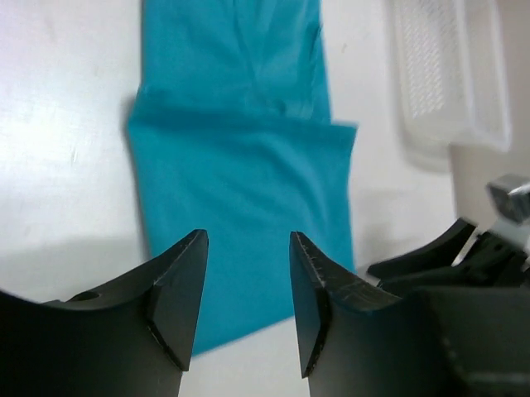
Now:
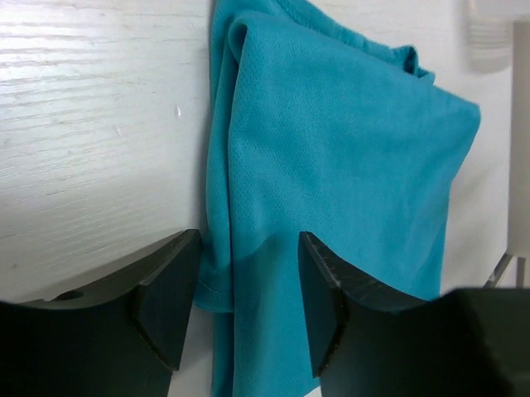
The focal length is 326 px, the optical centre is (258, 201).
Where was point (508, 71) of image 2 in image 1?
[448, 176]
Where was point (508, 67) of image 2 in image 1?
[448, 173]
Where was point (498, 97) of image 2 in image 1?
[441, 193]
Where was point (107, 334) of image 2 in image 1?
on the gripper
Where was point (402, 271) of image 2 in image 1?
hidden
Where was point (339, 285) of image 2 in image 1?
on the gripper
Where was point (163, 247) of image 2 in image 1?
on the gripper
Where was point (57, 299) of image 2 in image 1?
on the gripper
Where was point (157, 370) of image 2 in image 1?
on the gripper
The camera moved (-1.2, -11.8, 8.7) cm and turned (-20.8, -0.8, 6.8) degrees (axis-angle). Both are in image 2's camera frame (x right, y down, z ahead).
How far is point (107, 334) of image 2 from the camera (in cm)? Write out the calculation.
Same point in image 1: it moves with the camera, so can't triangulate
Estimated depth ≈ 6.2 cm
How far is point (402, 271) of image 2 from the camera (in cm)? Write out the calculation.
Same point in image 1: hidden, so can't triangulate
Estimated depth ≈ 27.8 cm
